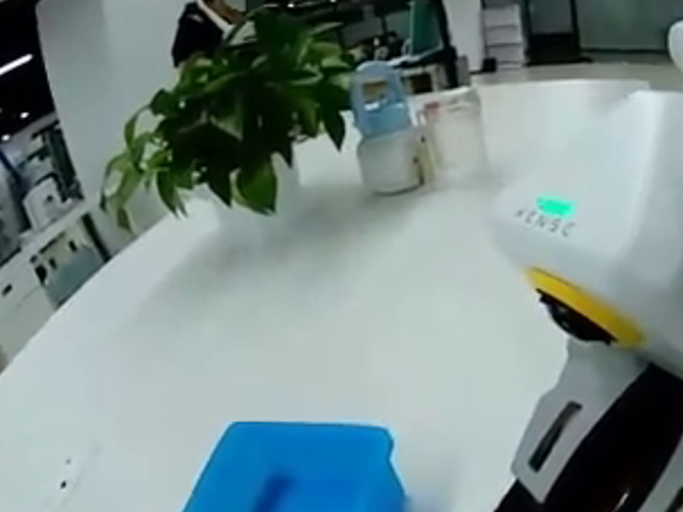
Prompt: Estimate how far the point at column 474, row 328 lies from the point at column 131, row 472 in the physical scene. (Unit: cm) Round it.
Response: 34 centimeters

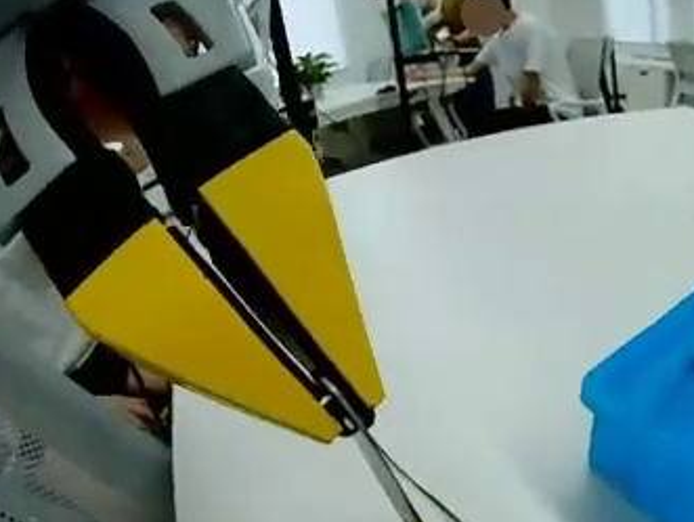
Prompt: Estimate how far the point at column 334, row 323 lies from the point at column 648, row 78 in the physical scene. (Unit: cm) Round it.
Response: 323 centimeters

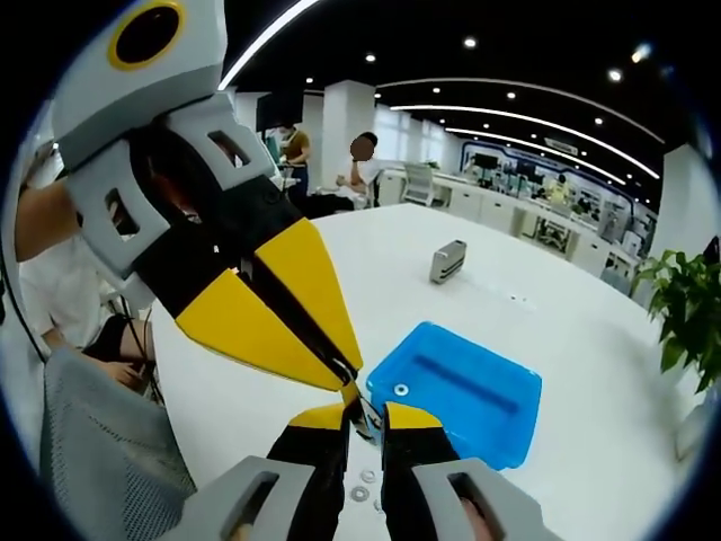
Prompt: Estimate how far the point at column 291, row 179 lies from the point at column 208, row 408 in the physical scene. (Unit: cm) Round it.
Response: 225 centimeters

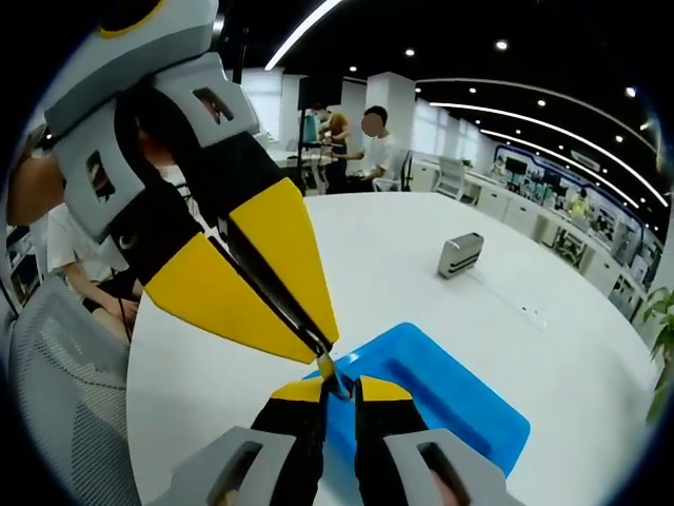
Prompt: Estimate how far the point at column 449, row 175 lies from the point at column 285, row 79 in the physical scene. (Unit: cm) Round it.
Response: 335 centimeters

